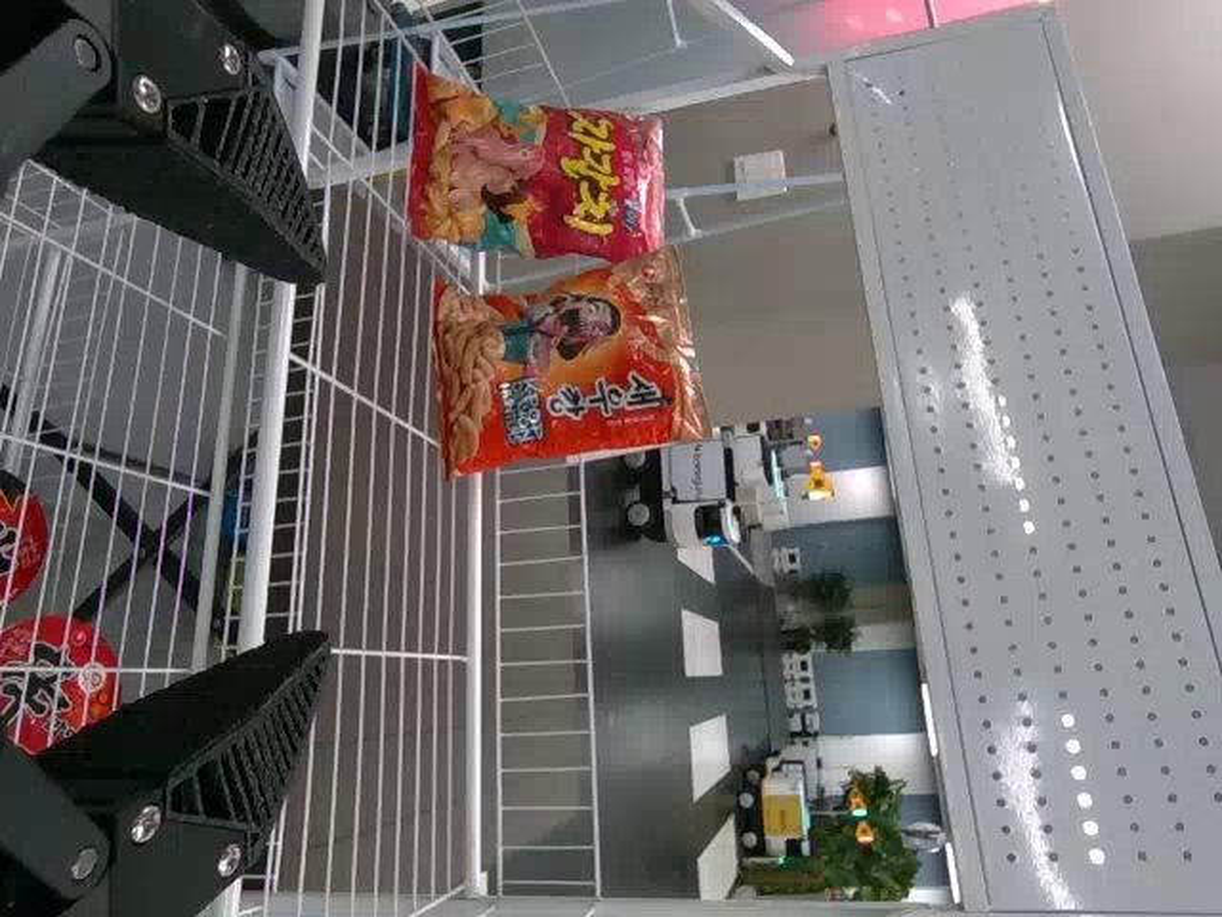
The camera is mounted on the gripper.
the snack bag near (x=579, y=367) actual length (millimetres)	206
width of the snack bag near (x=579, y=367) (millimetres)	138
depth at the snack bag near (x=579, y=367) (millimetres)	600
